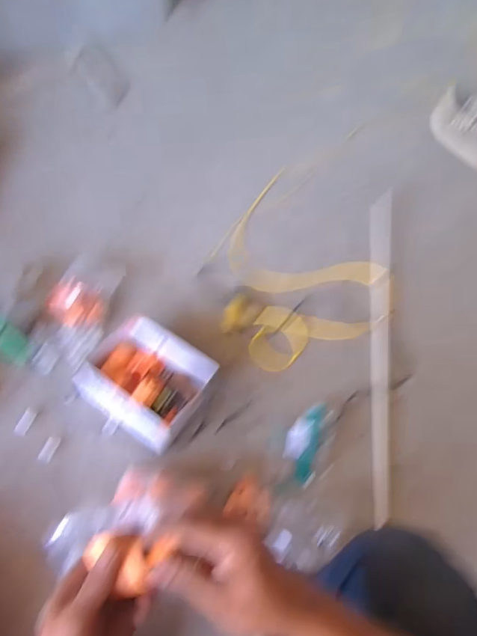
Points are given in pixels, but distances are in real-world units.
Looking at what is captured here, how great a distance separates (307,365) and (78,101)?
1400 mm

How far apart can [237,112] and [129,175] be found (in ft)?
2.394

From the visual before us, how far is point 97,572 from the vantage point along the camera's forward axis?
1.095 ft

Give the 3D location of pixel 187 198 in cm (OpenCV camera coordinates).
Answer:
(-20.6, -43.6, 177.6)

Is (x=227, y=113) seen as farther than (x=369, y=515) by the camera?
Yes

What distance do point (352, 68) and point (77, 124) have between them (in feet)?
4.761

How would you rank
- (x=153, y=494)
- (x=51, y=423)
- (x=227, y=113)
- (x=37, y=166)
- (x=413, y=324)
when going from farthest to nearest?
(x=227, y=113)
(x=37, y=166)
(x=413, y=324)
(x=51, y=423)
(x=153, y=494)

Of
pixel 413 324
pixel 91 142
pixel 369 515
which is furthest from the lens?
pixel 91 142

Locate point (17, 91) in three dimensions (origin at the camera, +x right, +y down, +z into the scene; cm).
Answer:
(-78.3, -77.2, 163.5)

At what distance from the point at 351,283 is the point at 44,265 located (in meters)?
0.883

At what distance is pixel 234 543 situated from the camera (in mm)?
328

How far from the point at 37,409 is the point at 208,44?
2.075 meters

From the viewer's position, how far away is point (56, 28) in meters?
1.955

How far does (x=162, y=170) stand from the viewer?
184.0 cm

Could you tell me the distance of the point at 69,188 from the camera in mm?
1555

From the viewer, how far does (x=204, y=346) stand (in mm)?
1131

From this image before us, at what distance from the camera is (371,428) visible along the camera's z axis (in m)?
1.071

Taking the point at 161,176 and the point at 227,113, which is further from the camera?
the point at 227,113

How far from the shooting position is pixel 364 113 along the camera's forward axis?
7.368 feet

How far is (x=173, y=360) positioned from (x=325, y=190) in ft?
2.786

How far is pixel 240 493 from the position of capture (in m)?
0.917

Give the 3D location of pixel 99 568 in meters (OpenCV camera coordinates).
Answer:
(-0.117, 0.211, 0.335)
